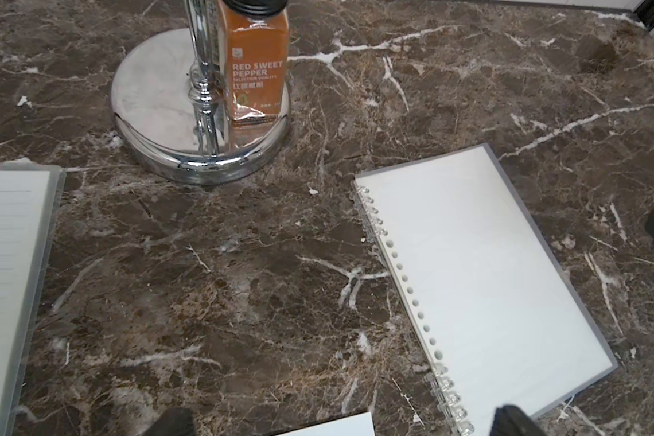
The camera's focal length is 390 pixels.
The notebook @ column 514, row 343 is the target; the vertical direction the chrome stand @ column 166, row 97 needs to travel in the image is down.
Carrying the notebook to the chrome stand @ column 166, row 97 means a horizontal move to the left in the frame.
